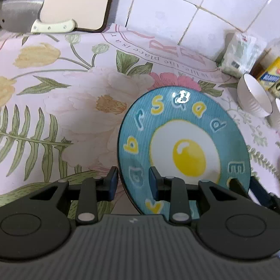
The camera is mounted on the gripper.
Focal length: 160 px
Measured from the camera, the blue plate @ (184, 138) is 21.2cm away.
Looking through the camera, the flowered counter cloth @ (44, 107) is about 20.2cm away.
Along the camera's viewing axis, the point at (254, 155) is 29.1cm out.
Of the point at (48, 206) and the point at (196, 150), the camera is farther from the point at (196, 150).
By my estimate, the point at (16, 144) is 17.0cm from the camera.
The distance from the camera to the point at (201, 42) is 36.3cm.
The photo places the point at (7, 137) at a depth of 16.8cm.
